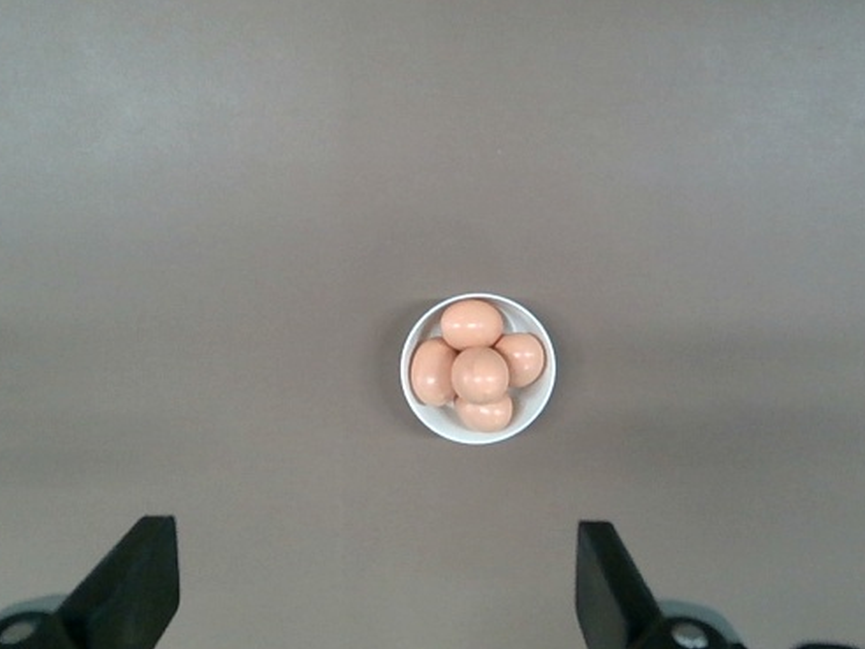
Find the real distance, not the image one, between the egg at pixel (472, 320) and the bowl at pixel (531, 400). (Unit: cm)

Roughly 8.0 cm in a straight line.

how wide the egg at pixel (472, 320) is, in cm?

Something like 4.6 cm.

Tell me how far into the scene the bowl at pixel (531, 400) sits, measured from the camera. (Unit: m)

It's 0.531 m away.

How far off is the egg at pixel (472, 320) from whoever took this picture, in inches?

Close to 20.3 in.

